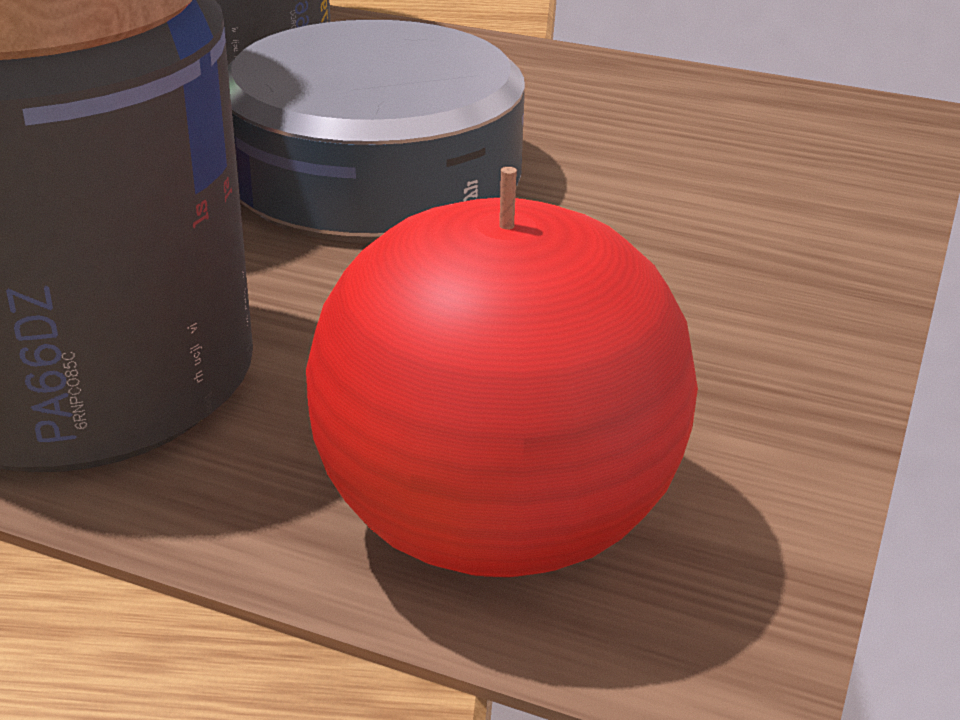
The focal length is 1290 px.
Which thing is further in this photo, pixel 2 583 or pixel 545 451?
pixel 2 583

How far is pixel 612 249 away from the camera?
218mm

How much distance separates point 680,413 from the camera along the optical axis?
0.709 ft

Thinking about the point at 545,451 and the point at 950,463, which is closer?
the point at 545,451

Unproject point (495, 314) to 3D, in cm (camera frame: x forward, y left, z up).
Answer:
(20.2, -0.2, 0.7)

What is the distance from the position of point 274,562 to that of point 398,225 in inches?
2.63

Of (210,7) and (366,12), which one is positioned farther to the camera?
(366,12)

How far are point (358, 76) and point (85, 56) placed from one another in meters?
0.139

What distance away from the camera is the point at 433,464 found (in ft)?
0.665

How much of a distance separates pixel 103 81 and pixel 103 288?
0.039 m

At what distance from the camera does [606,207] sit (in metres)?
0.366

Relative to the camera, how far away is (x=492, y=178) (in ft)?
1.144

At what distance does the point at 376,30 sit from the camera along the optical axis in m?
0.382

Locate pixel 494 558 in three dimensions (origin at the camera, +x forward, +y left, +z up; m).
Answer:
(0.213, -0.002, -0.033)

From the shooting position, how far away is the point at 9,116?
21.4 cm

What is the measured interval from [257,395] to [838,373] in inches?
5.19

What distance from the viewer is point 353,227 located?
0.338 meters
